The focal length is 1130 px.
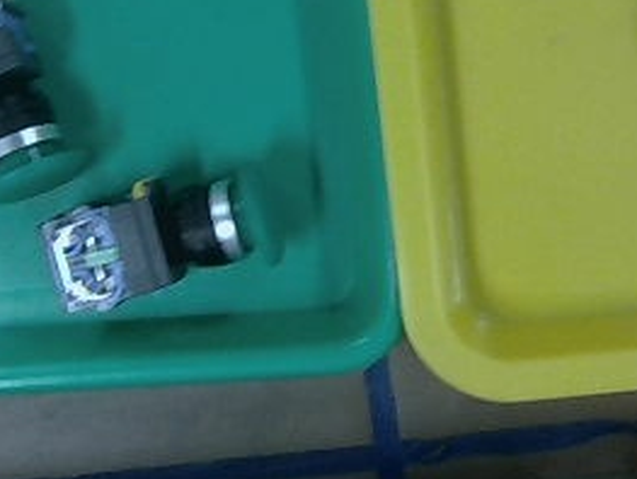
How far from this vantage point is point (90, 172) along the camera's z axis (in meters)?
0.414

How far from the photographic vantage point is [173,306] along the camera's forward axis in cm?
41.7

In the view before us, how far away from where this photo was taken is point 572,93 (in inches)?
15.84

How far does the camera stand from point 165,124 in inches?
16.19

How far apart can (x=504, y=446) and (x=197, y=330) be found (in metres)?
0.121

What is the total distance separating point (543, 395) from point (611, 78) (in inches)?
4.59

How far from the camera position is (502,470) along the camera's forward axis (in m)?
0.418

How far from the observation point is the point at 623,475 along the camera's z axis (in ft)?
1.363

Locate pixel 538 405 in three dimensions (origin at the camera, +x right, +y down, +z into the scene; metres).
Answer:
(0.081, 0.061, 0.415)

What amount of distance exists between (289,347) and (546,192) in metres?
0.108

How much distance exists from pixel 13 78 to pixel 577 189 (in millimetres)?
202

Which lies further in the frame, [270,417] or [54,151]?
[270,417]

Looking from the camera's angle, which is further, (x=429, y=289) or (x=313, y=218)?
(x=313, y=218)

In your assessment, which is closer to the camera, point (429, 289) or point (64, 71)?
point (429, 289)

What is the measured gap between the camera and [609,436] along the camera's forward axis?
41.5cm

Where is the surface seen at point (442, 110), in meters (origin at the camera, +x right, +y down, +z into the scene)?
(0.044, -0.046, 0.398)

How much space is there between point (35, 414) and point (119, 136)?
0.354 ft

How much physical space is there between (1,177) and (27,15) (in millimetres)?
61

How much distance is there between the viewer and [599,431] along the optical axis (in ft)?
1.361

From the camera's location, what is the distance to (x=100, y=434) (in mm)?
423

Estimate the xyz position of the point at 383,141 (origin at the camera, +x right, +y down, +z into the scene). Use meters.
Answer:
(0.022, -0.033, 0.381)
